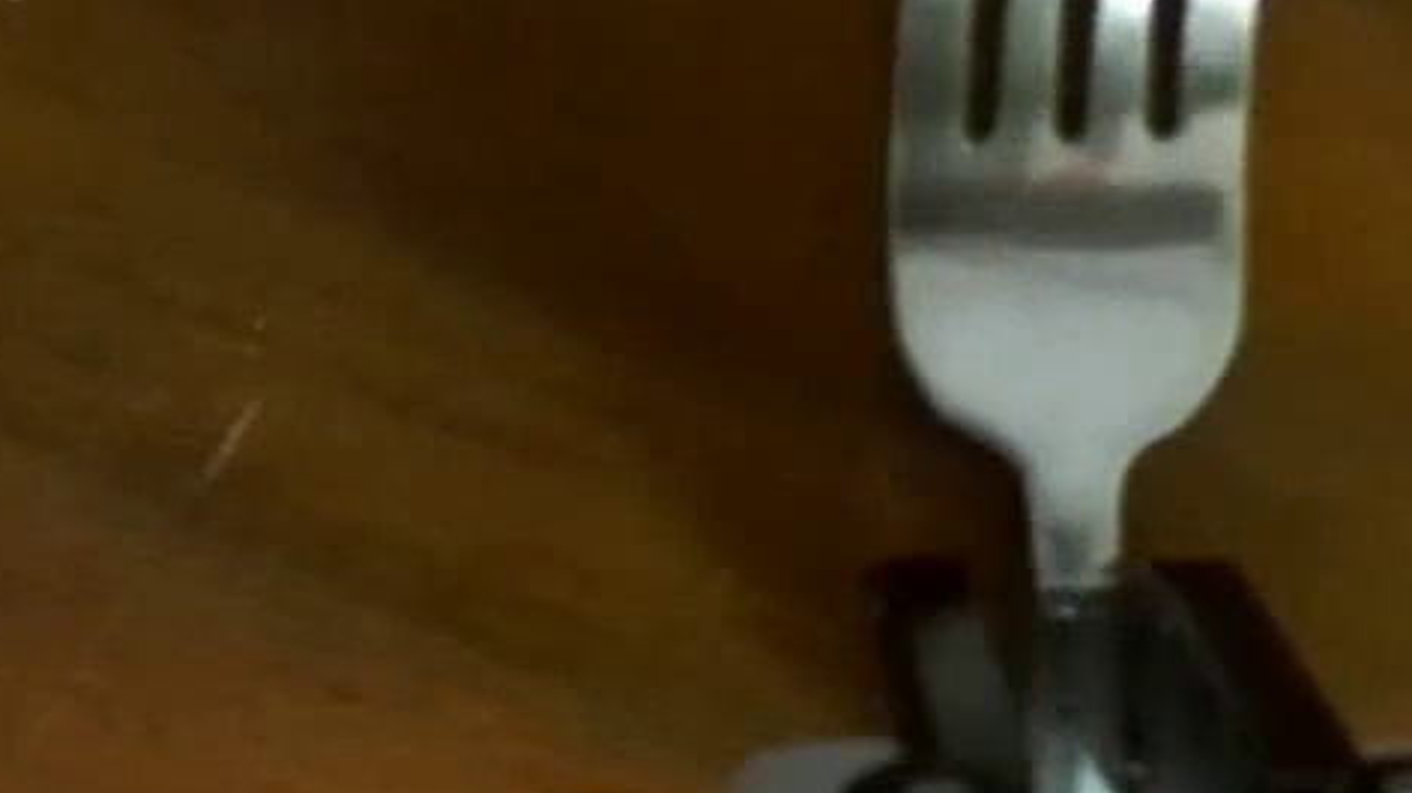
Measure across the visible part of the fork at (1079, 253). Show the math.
Real size ≈ 2.7 cm
Edge pixels: (890, 237), (1239, 268)
Size in pixels = √((1239 - 890)² + (268 - 237)²) = 350 px
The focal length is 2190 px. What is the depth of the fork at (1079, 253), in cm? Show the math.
Depth = focal length · real size / size in pixels = 2190 · 2.7 / 350 = 16.9 cm
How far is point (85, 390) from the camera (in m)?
0.176
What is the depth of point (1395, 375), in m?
0.174
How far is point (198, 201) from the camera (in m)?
0.173
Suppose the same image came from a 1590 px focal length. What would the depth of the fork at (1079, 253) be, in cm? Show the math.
Depth = focal length · real size / size in pixels = 1590 · 2.7 / 350 = 12.3 cm
